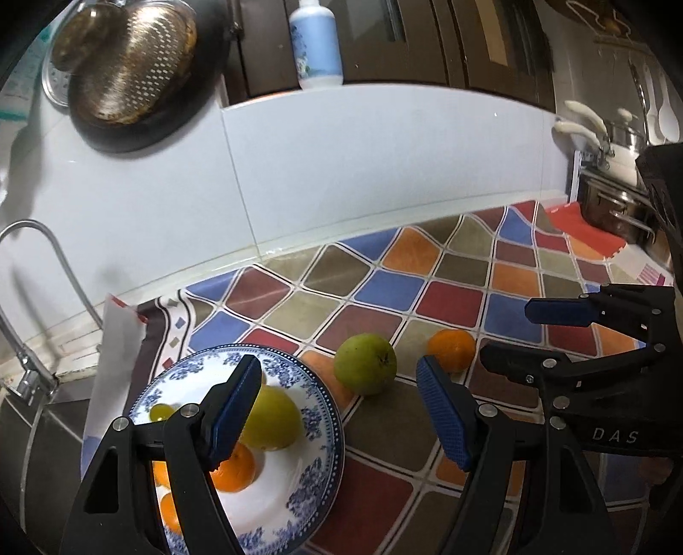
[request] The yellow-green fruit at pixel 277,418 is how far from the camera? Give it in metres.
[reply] 0.155 metres
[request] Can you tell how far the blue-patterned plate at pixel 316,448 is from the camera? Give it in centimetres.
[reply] 15.9 centimetres
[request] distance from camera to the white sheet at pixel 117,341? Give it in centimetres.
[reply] 23.7 centimetres
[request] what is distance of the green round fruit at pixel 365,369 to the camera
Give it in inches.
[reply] 7.1 inches
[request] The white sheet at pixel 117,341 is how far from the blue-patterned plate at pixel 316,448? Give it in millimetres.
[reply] 275 millimetres
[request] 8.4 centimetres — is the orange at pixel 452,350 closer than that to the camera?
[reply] no
